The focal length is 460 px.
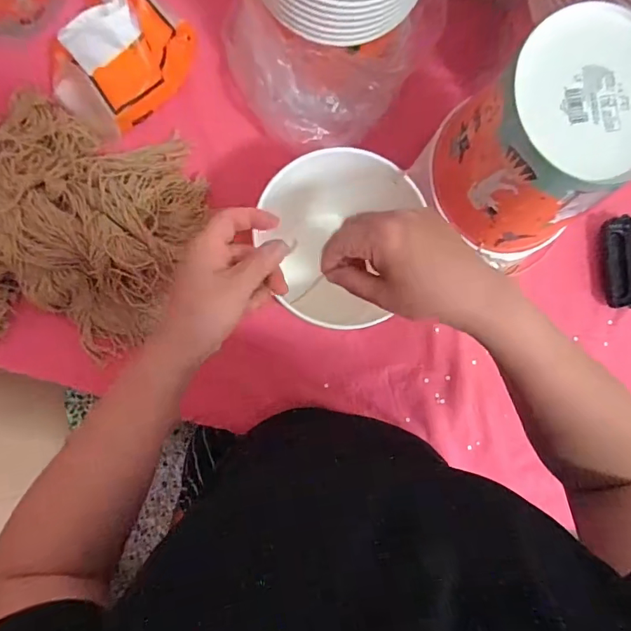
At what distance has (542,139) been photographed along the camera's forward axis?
35.0 cm

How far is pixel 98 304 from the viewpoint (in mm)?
505

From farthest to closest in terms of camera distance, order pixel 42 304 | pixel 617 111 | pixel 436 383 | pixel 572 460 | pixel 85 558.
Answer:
pixel 436 383
pixel 42 304
pixel 617 111
pixel 572 460
pixel 85 558

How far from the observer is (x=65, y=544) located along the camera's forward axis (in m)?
0.28

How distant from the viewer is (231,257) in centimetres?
36.6

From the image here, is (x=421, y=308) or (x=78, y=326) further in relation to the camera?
(x=78, y=326)

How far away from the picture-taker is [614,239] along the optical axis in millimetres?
578

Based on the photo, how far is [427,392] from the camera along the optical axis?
0.55m

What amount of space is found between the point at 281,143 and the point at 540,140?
0.28 m

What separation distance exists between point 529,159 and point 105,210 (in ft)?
1.26

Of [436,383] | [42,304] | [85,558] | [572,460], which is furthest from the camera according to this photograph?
[436,383]

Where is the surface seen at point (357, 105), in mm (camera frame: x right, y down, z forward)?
(45, -216, 516)

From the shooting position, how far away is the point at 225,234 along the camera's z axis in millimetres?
366

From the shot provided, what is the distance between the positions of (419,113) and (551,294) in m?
0.29

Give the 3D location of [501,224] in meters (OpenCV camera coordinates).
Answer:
(0.169, -0.078, 0.426)

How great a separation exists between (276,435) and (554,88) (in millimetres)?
396

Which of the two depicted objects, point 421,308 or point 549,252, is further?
point 549,252

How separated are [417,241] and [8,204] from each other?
15.27 inches

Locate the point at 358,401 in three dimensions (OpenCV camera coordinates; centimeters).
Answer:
(5.2, 10.9, 54.7)

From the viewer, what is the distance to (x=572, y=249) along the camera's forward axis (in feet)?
1.89

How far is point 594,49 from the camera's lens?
0.36 metres

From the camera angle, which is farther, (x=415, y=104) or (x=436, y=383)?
(x=415, y=104)

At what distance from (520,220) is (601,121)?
0.09m
